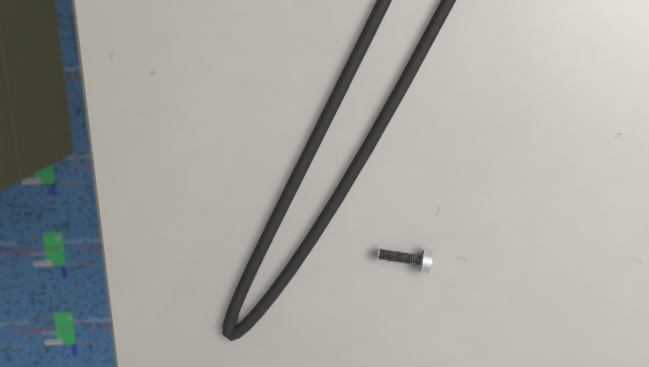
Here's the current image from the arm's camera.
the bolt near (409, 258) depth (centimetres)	37.4
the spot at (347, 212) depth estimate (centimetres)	37.7
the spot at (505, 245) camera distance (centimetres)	37.8
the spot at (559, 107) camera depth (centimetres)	36.1
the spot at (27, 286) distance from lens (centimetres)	137.0
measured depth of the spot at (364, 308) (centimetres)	38.9
